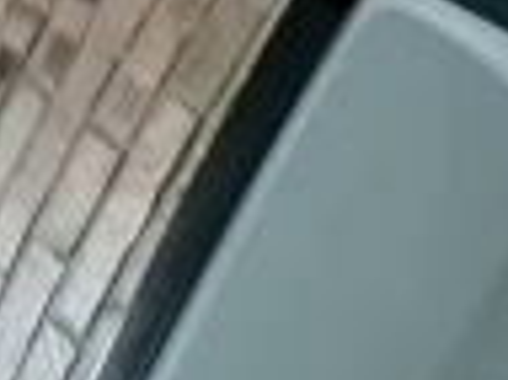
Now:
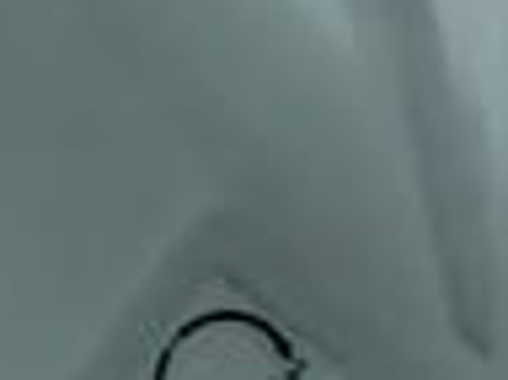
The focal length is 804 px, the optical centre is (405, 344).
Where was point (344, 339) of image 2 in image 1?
out of view
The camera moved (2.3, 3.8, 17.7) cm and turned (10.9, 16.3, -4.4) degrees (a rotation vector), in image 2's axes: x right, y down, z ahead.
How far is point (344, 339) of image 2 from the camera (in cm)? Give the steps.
Match in image 1: out of view, so can't triangulate
Estimated depth ~ 23.8 cm
